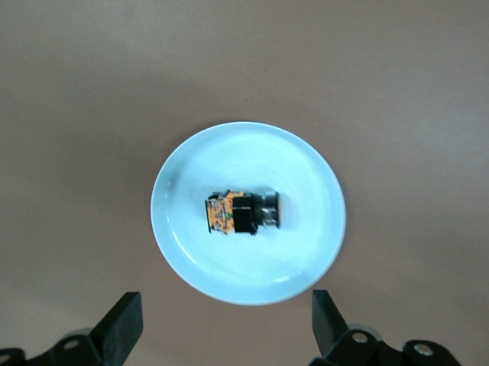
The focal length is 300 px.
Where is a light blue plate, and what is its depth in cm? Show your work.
Location: (267, 267)
Edges: (151, 213), (344, 213)
Size in pixels = 344 − 151 = 193 px
True size ≈ 18.6 cm
Distance = focal length × true size / size in pixels = 300 × 18.6 / 193 = 28.9 cm
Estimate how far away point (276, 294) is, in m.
0.302
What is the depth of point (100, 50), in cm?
27.4
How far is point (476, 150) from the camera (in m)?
0.262
